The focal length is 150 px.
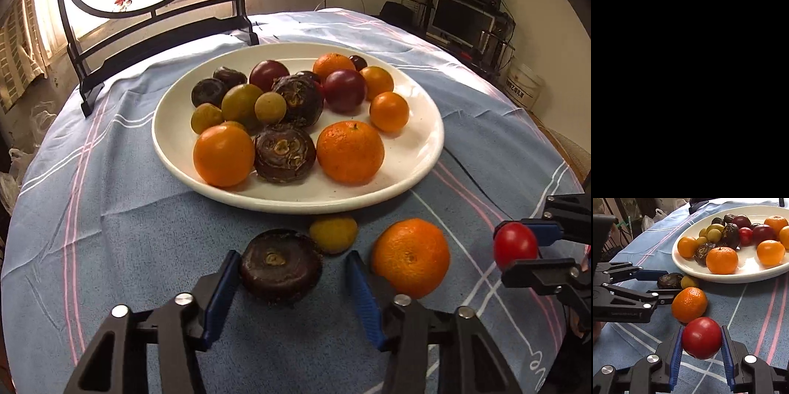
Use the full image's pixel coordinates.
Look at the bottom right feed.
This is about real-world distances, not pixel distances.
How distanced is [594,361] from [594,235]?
0.549ft

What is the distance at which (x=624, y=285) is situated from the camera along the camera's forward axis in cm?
30.8

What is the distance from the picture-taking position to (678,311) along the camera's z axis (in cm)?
16.7

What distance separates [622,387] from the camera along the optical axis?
6.5cm

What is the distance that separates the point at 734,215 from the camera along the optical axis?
1.032 feet

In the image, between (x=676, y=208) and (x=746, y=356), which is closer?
(x=746, y=356)

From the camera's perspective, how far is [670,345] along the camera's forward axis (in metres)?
0.094

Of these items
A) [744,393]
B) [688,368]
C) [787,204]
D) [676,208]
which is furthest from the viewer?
[676,208]

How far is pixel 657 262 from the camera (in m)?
0.311

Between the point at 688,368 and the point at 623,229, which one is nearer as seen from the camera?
the point at 688,368

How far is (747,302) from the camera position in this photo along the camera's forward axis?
6.76 inches

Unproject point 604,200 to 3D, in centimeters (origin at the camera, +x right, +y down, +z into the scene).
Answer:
(-129.6, -135.9, 165.1)

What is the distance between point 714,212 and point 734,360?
47.8 cm

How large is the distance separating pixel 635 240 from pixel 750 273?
0.475 metres

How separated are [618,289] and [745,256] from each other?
0.611 ft

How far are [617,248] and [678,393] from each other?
124.18 inches

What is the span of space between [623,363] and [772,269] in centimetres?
20.7

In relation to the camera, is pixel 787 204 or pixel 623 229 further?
pixel 623 229

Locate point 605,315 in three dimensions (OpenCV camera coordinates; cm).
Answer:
(-8.7, 2.0, 13.8)

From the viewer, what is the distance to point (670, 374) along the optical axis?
0.234ft

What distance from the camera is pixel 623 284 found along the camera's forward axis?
1.030ft

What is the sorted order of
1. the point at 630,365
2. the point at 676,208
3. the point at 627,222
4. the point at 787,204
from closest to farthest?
1. the point at 630,365
2. the point at 787,204
3. the point at 676,208
4. the point at 627,222

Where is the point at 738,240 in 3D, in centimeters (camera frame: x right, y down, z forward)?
(7.5, -8.8, 22.4)
